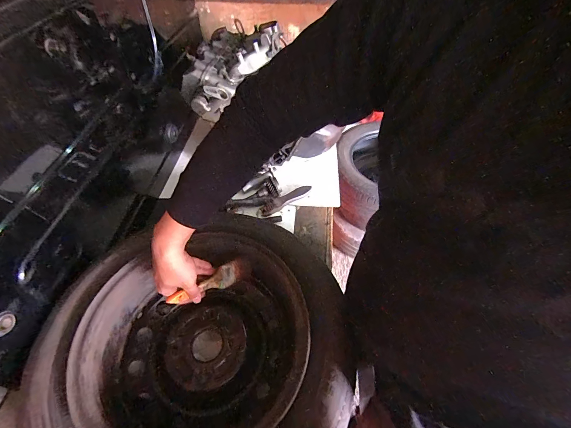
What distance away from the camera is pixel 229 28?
105.4 cm

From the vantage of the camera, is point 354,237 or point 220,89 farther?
point 354,237

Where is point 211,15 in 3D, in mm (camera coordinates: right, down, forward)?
(-259, -693, 1018)

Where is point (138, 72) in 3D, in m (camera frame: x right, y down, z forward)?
(-0.396, -0.381, 0.787)

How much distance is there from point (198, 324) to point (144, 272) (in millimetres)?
151

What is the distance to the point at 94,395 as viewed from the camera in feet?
1.469

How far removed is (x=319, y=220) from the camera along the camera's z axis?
0.856 m

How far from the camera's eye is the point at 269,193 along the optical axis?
88.8 cm

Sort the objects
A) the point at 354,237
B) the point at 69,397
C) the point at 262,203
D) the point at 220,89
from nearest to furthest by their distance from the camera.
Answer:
the point at 69,397
the point at 220,89
the point at 262,203
the point at 354,237

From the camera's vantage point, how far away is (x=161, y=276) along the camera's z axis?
1.469ft

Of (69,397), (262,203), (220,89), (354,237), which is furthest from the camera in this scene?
(354,237)

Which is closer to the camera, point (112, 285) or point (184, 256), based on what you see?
point (184, 256)

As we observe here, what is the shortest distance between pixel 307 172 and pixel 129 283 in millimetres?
571

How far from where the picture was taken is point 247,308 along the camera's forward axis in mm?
614

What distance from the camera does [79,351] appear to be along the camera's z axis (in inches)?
18.46

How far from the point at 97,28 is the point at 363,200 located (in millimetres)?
974

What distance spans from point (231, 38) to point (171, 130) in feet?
1.069

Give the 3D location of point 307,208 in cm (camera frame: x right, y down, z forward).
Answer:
(6.7, -1.6, 89.0)

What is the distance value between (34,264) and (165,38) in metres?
0.801

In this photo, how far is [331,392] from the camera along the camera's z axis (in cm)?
44.6

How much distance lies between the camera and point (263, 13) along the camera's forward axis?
997mm

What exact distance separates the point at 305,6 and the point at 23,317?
3.593ft
